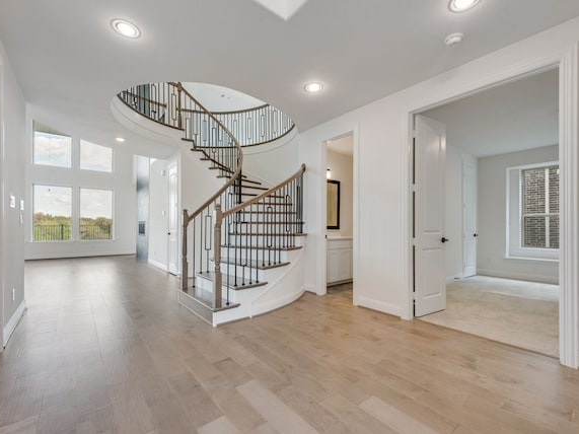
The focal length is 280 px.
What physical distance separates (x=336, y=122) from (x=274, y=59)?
5.38ft

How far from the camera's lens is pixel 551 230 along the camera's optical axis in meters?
5.56

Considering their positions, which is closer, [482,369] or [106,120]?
[482,369]

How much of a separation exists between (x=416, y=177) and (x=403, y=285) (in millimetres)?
1249

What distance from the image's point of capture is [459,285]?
5.12 meters

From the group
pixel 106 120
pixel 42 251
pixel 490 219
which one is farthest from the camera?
pixel 42 251

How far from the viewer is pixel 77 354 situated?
2256mm

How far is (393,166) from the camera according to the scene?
331 cm

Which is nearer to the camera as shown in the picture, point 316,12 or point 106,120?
point 316,12

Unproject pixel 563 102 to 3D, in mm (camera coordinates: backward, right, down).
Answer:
(-2156, 2080, -868)

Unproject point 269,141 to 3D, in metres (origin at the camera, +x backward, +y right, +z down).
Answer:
(-6.41, -0.48, -1.75)

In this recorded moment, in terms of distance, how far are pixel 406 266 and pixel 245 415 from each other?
2.32 m

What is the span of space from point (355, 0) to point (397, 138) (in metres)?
1.70

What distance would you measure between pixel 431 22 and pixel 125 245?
1062cm

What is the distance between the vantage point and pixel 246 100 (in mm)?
8287

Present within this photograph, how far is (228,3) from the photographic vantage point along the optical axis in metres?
1.91

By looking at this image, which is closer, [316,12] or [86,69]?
[316,12]

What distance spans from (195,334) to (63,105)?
11.3 feet

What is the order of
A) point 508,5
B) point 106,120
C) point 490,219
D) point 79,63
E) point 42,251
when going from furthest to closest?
point 42,251 → point 490,219 → point 106,120 → point 79,63 → point 508,5

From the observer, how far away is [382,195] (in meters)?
3.43

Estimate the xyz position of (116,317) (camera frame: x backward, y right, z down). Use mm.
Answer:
(-3140, -1991, 1156)

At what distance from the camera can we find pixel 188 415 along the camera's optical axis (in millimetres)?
1547

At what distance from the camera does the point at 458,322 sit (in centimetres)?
308
